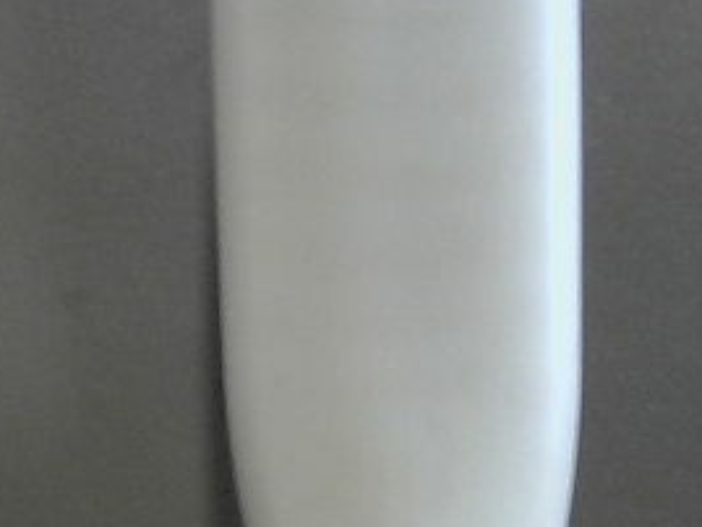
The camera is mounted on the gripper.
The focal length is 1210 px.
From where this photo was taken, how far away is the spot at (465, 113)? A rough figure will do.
140 mm.
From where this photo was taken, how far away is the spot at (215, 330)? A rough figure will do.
223 mm.
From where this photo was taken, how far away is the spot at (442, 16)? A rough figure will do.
141 mm.
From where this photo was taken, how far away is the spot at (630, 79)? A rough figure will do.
228 mm.
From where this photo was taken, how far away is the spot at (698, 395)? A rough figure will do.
222 mm.
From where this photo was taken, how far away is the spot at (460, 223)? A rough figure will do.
138 mm.
